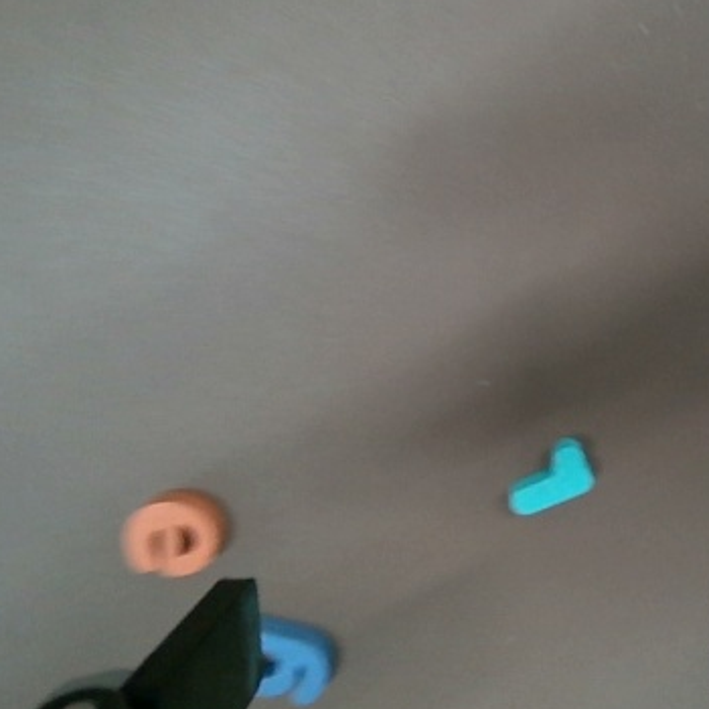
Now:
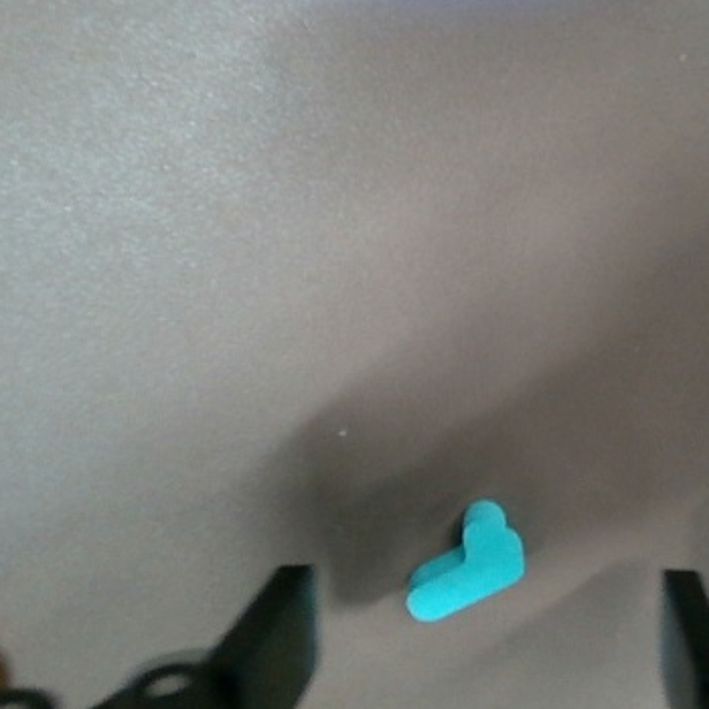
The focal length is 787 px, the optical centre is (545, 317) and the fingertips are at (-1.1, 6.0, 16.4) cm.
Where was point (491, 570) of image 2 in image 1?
[571, 480]
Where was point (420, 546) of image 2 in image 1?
[520, 463]
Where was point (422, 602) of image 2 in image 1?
[520, 502]
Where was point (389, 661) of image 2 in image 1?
[496, 542]
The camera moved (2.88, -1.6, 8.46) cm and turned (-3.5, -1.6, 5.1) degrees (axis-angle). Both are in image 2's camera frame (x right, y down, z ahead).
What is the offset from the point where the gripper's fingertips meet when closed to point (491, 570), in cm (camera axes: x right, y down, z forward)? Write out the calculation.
Match in image 1: (571, 480)
Lens distortion: small
With the camera's turn undone = (571, 480) rotated by (3.5, 1.6, -5.1) degrees = (605, 427)
Disparity in y = 427 - 570 = -143 px
Pixels from centre = 427 - 317 = 110 px
Depth = (focal length * move down - pixels from centre * move ahead) / disparity = (787 * (-1.6) - 110 * 8.46) / (-143) = (-1259.2 - 930.6) / (-143) = -2189.8 / (-143) = 15.3 cm
Right of the camera = (x - centre x) * depth / focal length = (491 - 545) * 15.3 / 787 = -1.0 cm
Down from the camera = (y - centre y) * depth / focal length = (570 - 317) * 15.3 / 787 = 4.9 cm
From the fingertips = (right, down, depth) - fingertips = (-1.0, 4.9, 15.3) - (-1.1, 6.0, 16.4) = (0.1, -1.1, -1.1) cm
Between the fingers? maybe
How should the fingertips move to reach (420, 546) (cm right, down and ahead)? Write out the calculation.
Match in image 1: (520, 463)
Lens distortion: small
With the camera's turn undone = (520, 463) rotated by (3.5, 1.6, -5.1) degrees = (553, 414)
Disparity in x = 553 - 420 = 133 px
Pixels from centre = 553 - 545 = 8 px
Depth = (focal length * move right - pixels from centre * move ahead) / disparity = (787 * 2.88 - 8 * 8.46) / 133 = (2266.56 - 67.68) / 133 = 2198.88 / 133 = 16.5 cm
Right of the camera = (x - centre x) * depth / focal length = (420 - 545) * 16.5 / 787 = -2.6 cm
Down from the camera = (y - centre y) * depth / focal length = (546 - 317) * 16.5 / 787 = 4.8 cm
From the fingertips = (right, down, depth) - fingertips = (-2.6, 4.8, 16.5) - (-1.1, 6.0, 16.4) = (-1.5, -1.2, 0.1) cm
Between the fingers? maybe
